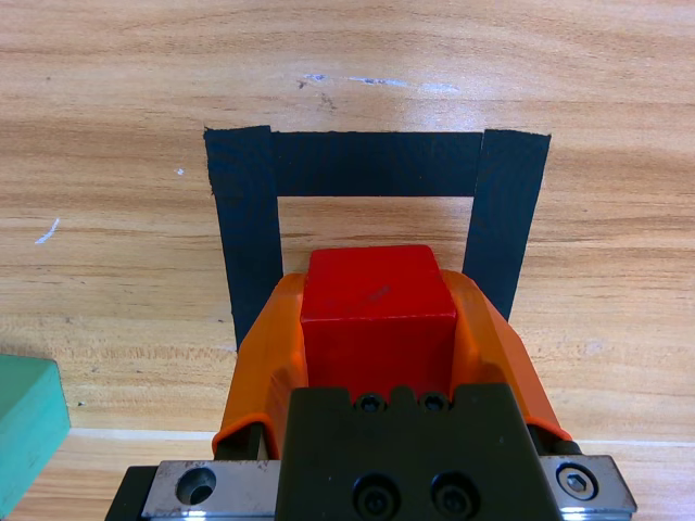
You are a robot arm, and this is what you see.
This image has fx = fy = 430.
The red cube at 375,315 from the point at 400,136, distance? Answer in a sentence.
I get 2.1 in.

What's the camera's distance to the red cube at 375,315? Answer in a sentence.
That's 4.3 in.

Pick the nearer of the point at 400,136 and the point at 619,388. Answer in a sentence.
It's the point at 400,136.

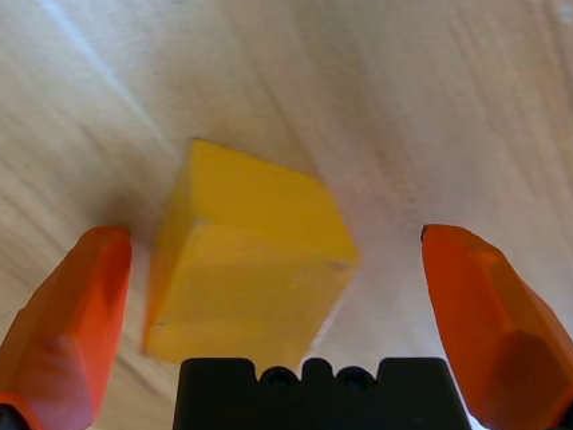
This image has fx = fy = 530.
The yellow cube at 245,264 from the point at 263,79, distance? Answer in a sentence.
I get 1.9 in.

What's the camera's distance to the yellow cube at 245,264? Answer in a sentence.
That's 4.4 in.

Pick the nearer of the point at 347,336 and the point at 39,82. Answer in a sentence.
It's the point at 39,82.

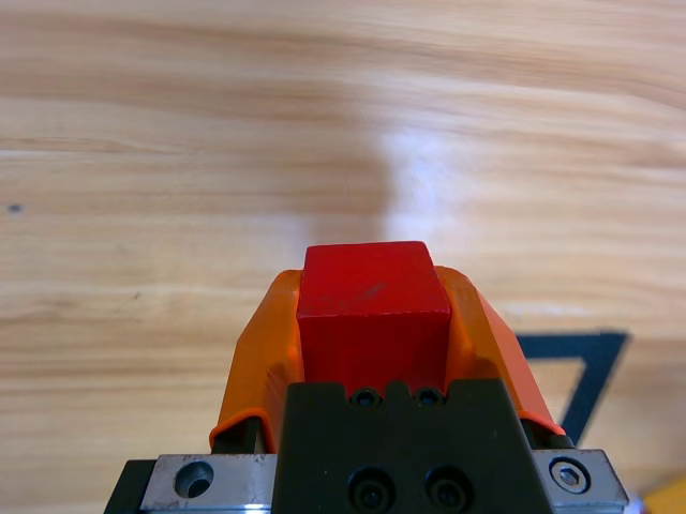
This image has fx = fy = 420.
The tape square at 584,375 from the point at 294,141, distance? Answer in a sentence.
I get 8.0 in.

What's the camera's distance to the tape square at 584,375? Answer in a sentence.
That's 9.3 in.

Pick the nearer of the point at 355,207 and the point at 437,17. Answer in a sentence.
It's the point at 437,17.

